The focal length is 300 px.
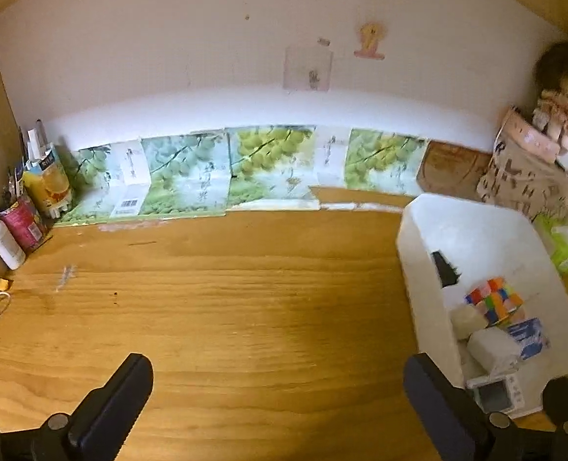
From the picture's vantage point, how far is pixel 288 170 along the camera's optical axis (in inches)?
21.49

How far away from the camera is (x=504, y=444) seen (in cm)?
4.8

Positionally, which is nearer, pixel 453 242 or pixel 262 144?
pixel 453 242

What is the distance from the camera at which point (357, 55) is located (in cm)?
40.0

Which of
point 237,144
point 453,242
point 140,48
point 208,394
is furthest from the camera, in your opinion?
point 237,144

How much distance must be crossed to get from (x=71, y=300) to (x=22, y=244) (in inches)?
7.26

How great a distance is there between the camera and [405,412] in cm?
26.3

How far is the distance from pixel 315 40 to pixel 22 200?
52.6 cm

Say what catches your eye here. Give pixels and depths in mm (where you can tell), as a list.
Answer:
- bin (471, 227): 424 mm
- spray bottle (2, 239)

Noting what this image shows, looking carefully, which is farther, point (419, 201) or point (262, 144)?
point (262, 144)

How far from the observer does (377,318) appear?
0.35 m

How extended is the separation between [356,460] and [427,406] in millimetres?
224

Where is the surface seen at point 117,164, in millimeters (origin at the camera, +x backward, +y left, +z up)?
(-496, 307, 133)

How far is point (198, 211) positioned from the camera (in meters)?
0.47

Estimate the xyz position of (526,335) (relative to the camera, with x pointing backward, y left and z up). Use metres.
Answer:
(-0.289, -0.326, -0.125)

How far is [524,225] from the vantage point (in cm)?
38.8

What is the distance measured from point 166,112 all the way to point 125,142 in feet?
0.32

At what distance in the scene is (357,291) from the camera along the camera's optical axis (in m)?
0.38
